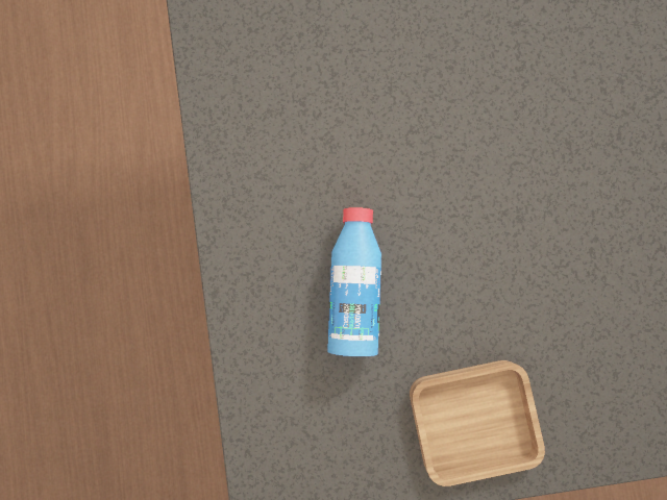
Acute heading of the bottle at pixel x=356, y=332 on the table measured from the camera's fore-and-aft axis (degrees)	3
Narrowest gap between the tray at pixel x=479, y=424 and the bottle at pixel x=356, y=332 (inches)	2
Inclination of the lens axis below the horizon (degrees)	86
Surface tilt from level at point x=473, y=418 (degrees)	0
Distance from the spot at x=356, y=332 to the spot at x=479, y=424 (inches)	7
